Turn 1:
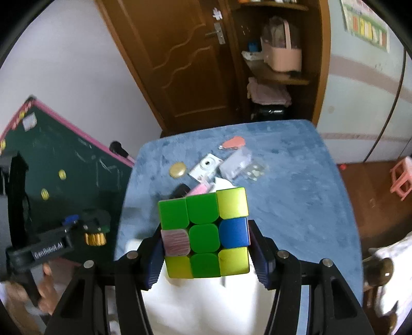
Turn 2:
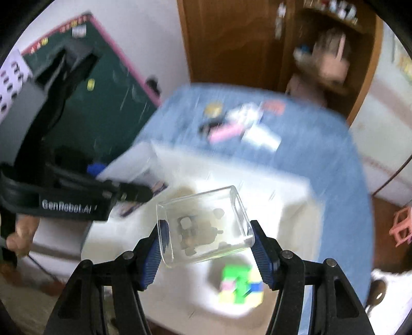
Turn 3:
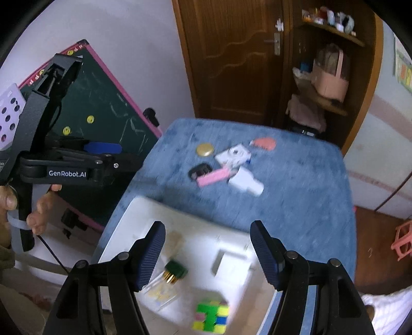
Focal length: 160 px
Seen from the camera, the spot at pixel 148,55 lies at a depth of 29 inches.
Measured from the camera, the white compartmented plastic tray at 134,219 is 12 inches away.
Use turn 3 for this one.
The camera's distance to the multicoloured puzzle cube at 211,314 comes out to 8 inches.
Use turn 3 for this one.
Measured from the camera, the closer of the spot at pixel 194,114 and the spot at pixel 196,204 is the spot at pixel 196,204.
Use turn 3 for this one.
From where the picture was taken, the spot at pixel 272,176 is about 15 inches away.
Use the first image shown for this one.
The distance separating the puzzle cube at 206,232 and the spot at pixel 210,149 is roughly 16 inches.
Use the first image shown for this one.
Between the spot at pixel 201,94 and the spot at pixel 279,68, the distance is 31 inches.
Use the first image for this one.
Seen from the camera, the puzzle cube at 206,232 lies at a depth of 3 inches.
